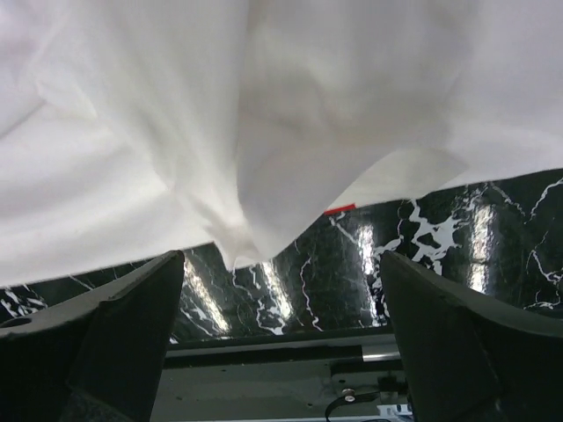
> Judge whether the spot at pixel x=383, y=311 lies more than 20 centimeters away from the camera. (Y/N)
Y.
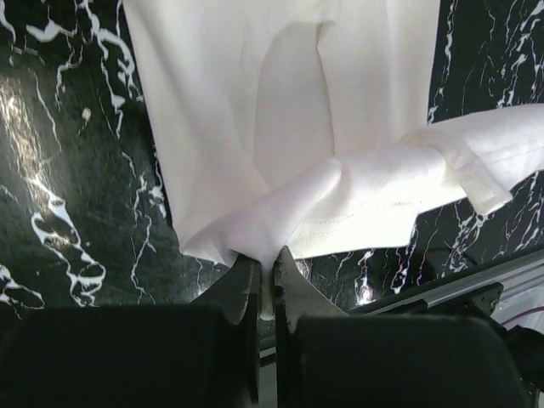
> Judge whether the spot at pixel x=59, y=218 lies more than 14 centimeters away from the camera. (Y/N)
Y.
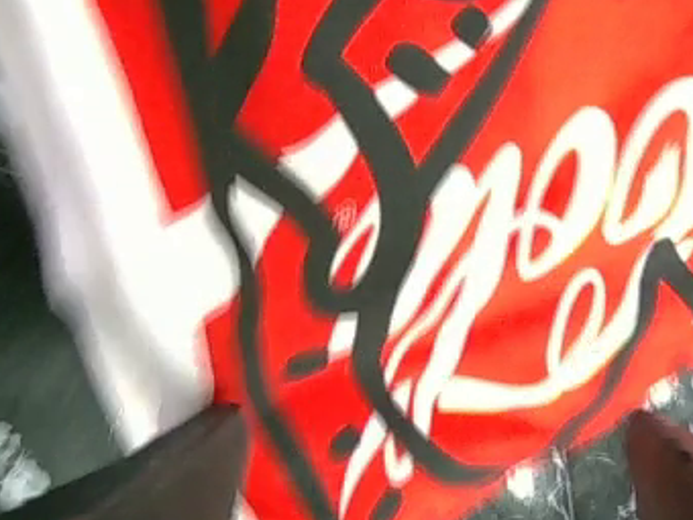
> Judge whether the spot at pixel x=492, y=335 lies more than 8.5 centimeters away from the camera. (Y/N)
Y.
